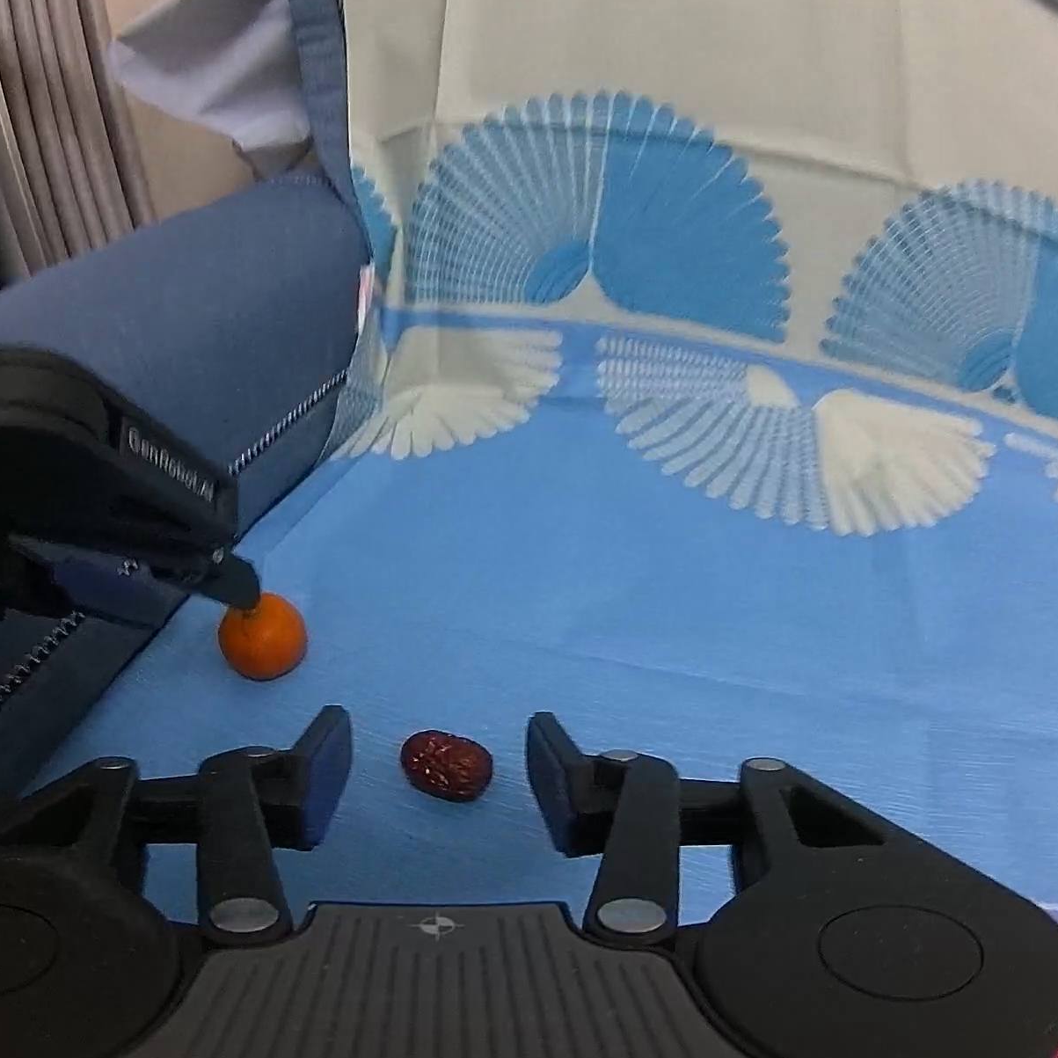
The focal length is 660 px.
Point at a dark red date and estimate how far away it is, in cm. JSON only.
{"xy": [445, 763], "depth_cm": 22.1}
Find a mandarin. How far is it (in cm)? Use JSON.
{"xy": [262, 637], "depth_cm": 26.9}
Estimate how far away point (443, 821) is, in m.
0.221
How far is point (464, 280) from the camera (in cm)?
43.2
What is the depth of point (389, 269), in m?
0.441
